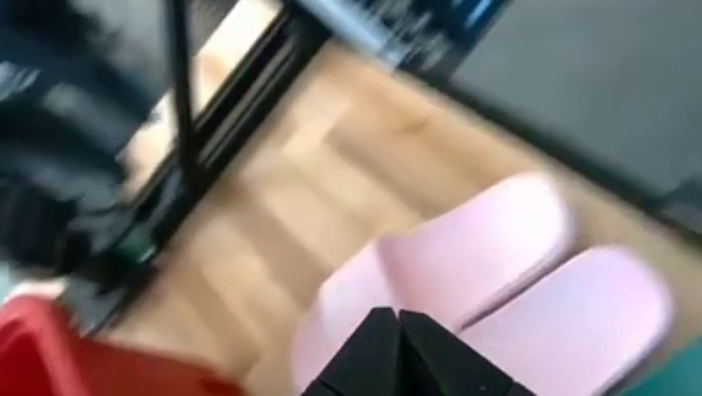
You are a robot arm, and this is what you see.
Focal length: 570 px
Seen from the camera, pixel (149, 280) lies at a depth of 63 cm.
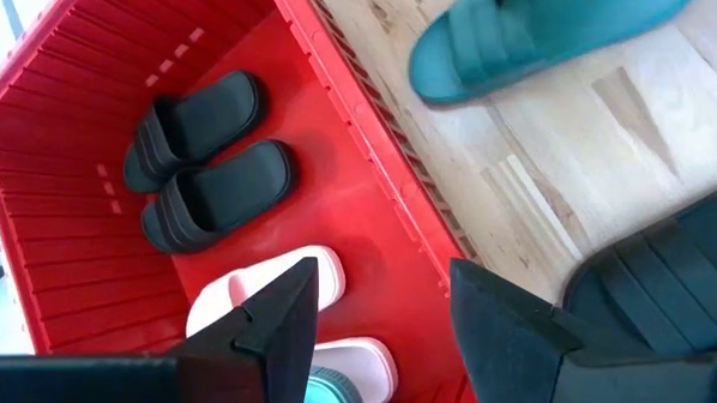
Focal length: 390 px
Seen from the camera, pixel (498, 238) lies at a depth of 41 cm.
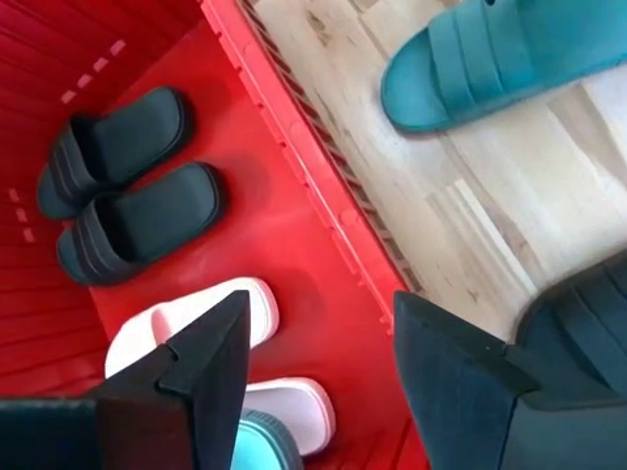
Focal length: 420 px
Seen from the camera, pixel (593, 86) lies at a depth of 39 cm.
